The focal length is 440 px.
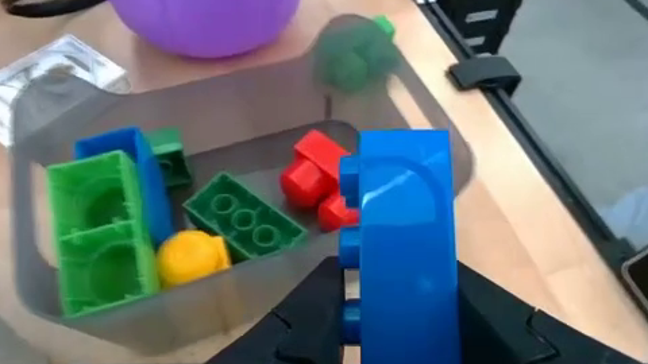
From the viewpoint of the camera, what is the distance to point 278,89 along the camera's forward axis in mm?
289

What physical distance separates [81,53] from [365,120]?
0.213m

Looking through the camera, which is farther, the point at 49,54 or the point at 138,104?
the point at 49,54

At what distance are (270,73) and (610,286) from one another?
0.246 metres

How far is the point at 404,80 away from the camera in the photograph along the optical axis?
0.818 feet

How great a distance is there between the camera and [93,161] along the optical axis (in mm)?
188

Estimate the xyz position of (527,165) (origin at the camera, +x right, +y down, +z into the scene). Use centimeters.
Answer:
(14.5, -1.2, 30.6)

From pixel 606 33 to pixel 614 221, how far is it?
6.460ft

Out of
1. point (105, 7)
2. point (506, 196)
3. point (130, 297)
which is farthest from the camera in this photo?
point (105, 7)

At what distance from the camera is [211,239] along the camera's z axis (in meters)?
0.202

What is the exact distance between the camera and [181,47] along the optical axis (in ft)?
1.087

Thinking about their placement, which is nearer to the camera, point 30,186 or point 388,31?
point 30,186

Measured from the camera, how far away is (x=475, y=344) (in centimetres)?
7.4

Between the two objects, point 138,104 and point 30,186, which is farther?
point 138,104

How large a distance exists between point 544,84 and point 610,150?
350 millimetres

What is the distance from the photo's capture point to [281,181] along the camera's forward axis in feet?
0.873

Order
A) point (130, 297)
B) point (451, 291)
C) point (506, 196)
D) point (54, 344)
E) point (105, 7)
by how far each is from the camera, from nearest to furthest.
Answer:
point (451, 291)
point (130, 297)
point (54, 344)
point (506, 196)
point (105, 7)

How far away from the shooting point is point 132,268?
0.614 ft

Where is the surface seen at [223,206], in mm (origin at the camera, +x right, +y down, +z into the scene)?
(-57, 14, 254)

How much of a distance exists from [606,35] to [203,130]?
208.5 centimetres

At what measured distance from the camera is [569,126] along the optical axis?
1.497m

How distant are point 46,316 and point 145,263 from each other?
0.036m

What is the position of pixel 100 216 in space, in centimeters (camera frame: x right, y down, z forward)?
(-10.1, 1.6, 20.1)
